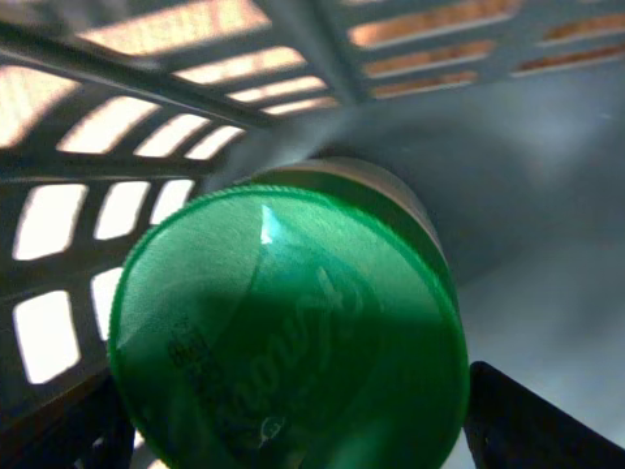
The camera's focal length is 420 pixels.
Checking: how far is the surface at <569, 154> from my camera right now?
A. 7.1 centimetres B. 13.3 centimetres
B
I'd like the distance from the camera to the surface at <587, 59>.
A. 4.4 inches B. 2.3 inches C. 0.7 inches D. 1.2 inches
A
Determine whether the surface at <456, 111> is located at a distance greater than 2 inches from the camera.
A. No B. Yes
B
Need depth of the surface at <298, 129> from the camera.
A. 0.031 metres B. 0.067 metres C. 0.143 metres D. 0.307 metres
C
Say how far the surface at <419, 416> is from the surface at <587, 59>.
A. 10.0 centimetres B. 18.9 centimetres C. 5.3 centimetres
A
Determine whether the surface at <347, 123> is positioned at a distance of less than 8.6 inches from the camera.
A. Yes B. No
A
